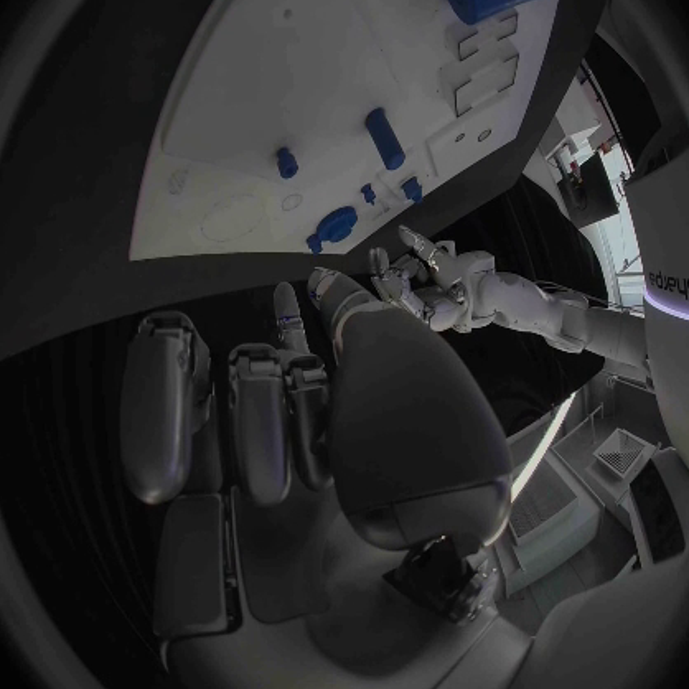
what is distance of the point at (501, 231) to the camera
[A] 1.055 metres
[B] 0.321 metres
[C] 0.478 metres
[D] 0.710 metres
A
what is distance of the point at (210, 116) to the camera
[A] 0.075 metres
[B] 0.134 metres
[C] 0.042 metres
A
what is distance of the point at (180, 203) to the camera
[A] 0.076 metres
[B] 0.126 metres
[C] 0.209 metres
B
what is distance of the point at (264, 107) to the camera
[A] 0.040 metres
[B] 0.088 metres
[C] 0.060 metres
B
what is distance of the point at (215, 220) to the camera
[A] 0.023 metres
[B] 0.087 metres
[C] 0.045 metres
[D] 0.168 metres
D
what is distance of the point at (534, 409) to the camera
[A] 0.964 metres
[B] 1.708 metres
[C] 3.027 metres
A
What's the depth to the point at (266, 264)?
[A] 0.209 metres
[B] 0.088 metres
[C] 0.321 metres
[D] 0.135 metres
C
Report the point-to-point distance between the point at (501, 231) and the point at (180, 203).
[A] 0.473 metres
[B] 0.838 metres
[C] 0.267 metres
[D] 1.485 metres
D
